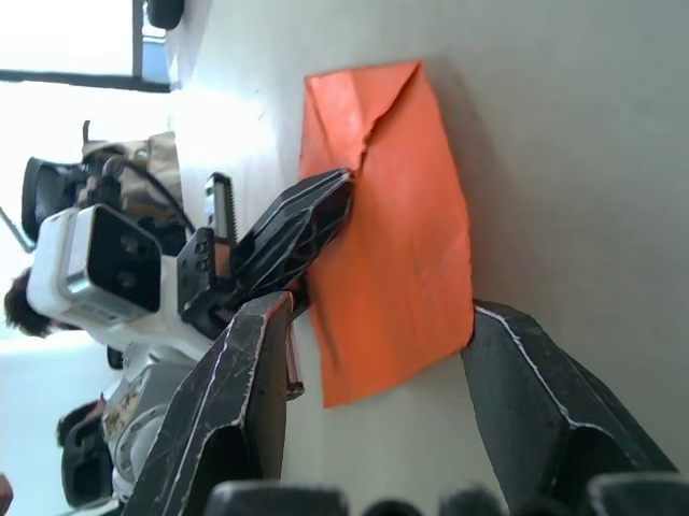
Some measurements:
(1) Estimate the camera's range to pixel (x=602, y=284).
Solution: Around 8.8 cm.
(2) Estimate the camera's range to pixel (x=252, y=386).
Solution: Around 6.4 cm.
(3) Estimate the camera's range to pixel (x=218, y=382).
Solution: Around 6.5 cm.
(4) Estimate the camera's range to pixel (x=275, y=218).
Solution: Around 17.4 cm.
